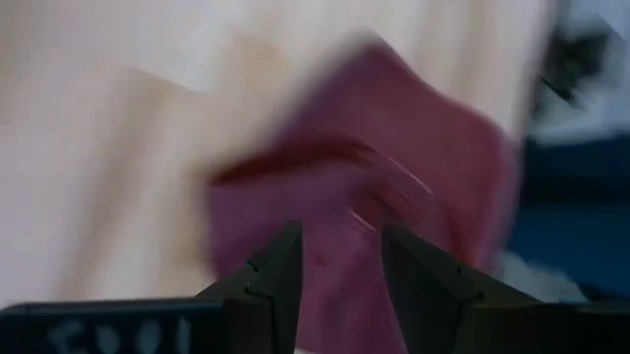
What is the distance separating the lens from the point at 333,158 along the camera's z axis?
22.7 centimetres

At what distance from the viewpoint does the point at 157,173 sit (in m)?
0.194

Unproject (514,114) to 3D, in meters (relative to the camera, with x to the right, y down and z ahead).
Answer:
(0.189, -0.063, 0.303)

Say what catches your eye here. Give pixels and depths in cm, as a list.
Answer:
- maroon hat [395, 216]: 24.3 cm

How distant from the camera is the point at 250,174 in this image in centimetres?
21.0

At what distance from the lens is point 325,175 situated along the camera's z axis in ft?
0.731

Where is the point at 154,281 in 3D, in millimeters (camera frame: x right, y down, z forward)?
(-102, 63, 197)

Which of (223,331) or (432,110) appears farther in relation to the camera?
(432,110)

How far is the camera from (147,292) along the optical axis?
0.642 feet

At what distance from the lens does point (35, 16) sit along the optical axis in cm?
16.8

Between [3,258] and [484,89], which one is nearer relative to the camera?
[3,258]

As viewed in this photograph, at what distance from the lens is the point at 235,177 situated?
0.208m

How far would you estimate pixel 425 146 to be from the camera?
255 mm

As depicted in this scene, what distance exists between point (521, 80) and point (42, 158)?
0.380 metres

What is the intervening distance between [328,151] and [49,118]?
0.164 m

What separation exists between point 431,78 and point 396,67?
3.7cm

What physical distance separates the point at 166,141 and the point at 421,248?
0.169 metres

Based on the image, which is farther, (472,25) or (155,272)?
(472,25)
